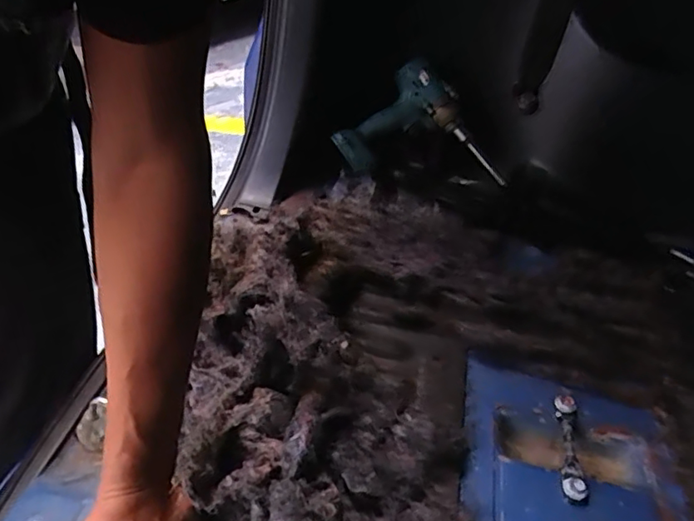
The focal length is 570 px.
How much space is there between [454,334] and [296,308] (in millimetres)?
217

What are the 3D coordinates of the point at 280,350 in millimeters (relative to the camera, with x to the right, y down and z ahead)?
(-64, 87, 551)

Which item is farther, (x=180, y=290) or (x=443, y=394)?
(x=443, y=394)

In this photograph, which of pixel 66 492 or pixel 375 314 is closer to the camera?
pixel 66 492

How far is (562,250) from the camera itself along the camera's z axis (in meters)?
0.812

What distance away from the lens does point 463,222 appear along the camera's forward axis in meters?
0.869

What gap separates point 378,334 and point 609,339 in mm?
279

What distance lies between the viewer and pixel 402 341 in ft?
2.194

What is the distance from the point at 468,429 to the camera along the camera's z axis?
58.8 centimetres

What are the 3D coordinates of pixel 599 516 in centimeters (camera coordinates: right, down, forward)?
(23.0, 23.3, 52.2)

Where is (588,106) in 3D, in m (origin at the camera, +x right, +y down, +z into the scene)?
(0.386, -0.245, 0.915)

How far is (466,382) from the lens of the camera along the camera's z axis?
62.9 cm

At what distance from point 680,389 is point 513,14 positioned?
520 mm

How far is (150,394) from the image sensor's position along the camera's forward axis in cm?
42.9

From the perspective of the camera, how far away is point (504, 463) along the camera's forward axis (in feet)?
1.841

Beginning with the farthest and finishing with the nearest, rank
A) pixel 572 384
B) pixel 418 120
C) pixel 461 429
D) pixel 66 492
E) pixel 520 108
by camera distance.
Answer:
pixel 418 120 > pixel 520 108 > pixel 572 384 > pixel 461 429 > pixel 66 492

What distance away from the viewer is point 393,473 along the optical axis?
0.531 metres

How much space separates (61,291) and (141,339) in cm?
24.7

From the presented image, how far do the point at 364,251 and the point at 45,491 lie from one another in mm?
446

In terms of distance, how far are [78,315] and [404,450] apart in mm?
381

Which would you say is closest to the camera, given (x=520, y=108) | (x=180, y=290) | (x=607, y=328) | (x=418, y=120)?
(x=180, y=290)

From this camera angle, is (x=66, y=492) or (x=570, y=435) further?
(x=570, y=435)

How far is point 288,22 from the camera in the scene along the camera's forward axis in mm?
815
